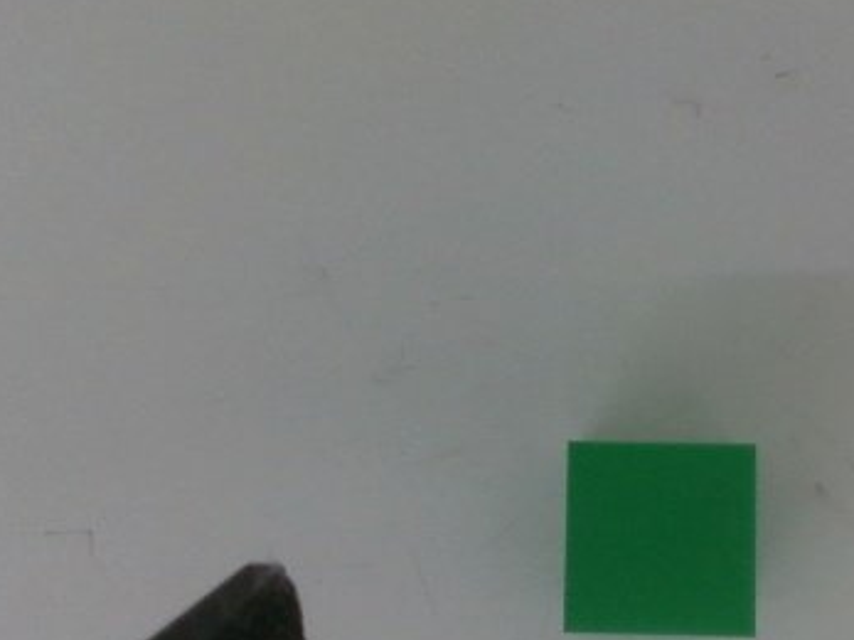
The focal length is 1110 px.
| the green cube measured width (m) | 0.05 |
